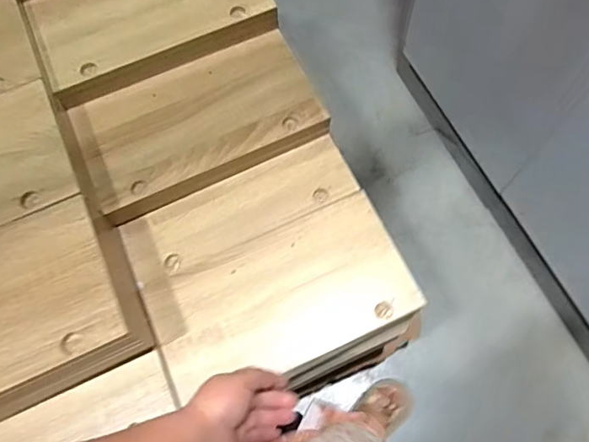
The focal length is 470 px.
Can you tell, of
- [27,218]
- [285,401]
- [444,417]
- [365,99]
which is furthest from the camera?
[365,99]

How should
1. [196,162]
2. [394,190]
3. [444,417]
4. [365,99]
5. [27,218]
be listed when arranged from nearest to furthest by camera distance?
1. [27,218]
2. [196,162]
3. [444,417]
4. [394,190]
5. [365,99]

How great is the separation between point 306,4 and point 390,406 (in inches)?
49.42

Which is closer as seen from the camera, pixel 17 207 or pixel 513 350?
pixel 17 207

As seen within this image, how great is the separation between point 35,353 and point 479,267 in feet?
3.446

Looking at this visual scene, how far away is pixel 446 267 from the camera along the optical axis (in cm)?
125.4

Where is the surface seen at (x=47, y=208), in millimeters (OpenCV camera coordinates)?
(-322, -16, 625)

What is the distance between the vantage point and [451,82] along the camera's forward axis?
1.212 meters

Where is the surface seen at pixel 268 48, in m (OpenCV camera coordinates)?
(-0.042, -0.281, 0.778)

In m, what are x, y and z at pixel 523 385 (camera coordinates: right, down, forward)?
(0.570, 0.409, 1.163)

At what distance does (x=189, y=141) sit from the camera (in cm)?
73.5

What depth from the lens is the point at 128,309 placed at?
674mm

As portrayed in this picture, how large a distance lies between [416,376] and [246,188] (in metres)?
0.735

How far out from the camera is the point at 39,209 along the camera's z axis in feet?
2.056

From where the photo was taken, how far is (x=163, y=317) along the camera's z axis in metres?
0.686

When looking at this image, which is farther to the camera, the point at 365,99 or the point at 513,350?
the point at 365,99

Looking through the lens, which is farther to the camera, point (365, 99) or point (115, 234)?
point (365, 99)

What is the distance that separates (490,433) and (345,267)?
75.9 cm

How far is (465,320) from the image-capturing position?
121.5 cm

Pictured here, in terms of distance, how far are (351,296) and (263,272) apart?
134mm

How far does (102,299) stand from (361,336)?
1.117 ft

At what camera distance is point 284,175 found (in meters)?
0.747

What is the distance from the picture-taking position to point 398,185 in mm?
1345
